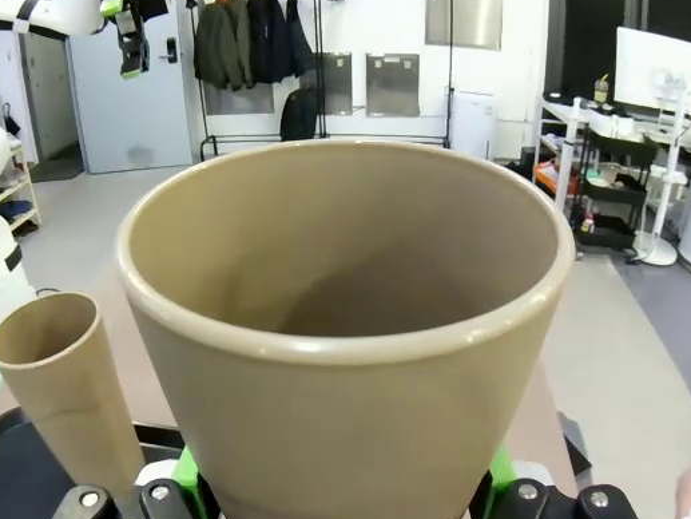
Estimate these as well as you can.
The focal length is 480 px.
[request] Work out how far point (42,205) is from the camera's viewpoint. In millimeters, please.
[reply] Approximately 3297 millimeters.
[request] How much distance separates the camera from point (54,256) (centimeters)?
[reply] Approximately 253.5 centimeters.
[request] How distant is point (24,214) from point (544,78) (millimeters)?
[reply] I'd say 4034 millimeters.
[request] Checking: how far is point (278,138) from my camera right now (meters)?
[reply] About 3.912 meters.
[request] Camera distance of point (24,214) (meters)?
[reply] Around 2.786 meters.
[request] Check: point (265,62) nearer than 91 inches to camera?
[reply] No.
